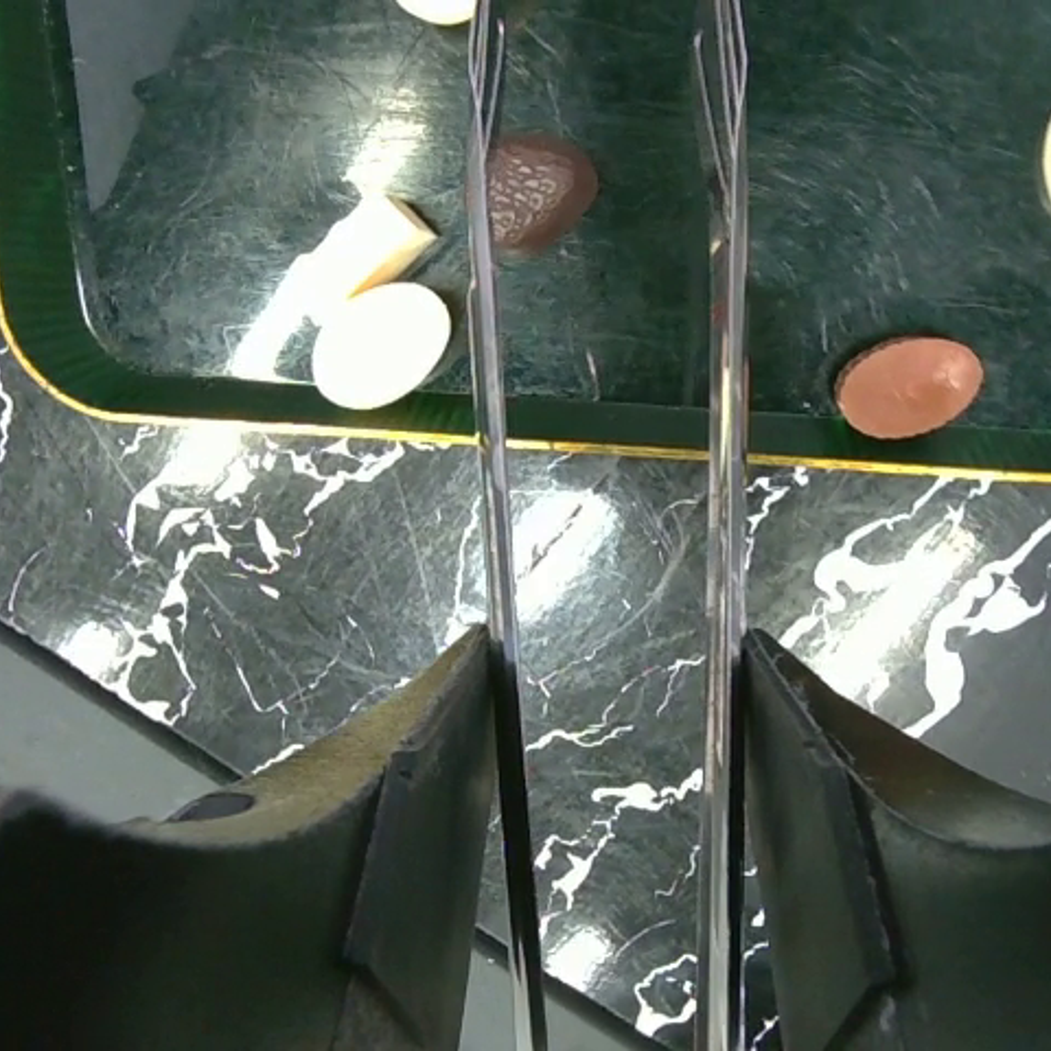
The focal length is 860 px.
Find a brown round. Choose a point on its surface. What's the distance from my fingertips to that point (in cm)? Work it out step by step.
Where the fingertips would meet: pixel (615, 646), depth ≈ 14.9 cm
Brown round: pixel (907, 388), depth ≈ 22.1 cm
Ahead = object depth − fingertip depth = 22.1 − 14.9 = 7.2 cm
Right of the fingertips ≈ 7.4 cm
Down from the fingertips ≈ -5.7 cm
Distance = √(ahead² + right² + down²) = √(7.2² + 7.4² + (-5.7)²) = 11.8 cm
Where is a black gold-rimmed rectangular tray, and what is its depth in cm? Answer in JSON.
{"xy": [167, 147], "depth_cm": 22.7}
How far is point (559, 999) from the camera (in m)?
0.31
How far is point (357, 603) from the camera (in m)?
0.27
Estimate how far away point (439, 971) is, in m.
0.10
